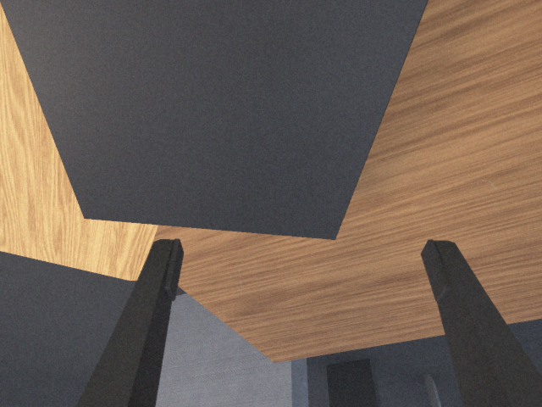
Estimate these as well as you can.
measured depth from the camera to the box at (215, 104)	205 millimetres.
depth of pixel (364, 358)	2221 millimetres.
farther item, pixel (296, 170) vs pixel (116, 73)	Pixel (296, 170).
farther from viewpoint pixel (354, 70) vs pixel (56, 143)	Pixel (56, 143).
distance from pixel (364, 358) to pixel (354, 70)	2325 millimetres.
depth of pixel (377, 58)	184 millimetres.
